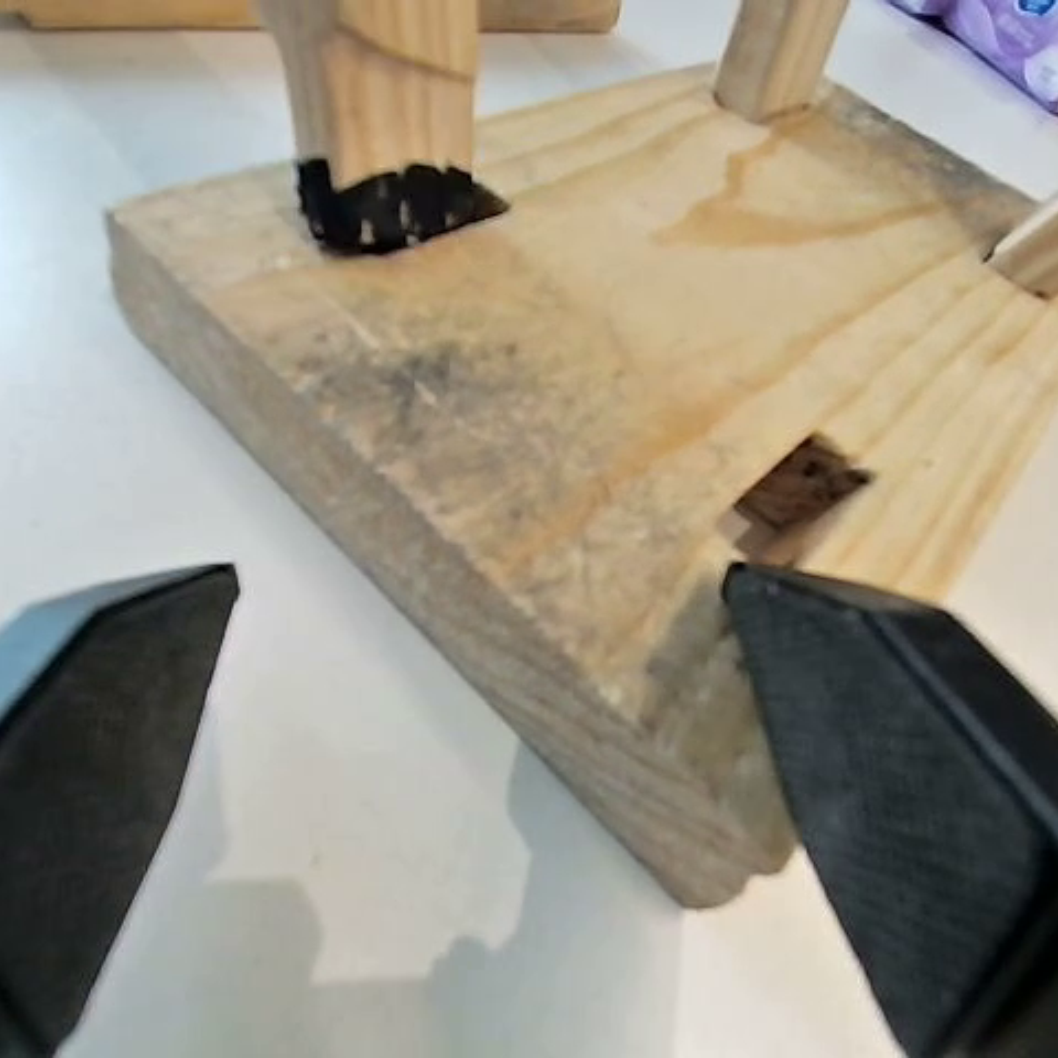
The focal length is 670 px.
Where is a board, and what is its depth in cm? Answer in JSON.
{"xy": [534, 408], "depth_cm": 11.7}
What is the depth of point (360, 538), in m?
0.118
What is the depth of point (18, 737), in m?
0.057
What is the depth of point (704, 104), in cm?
20.1
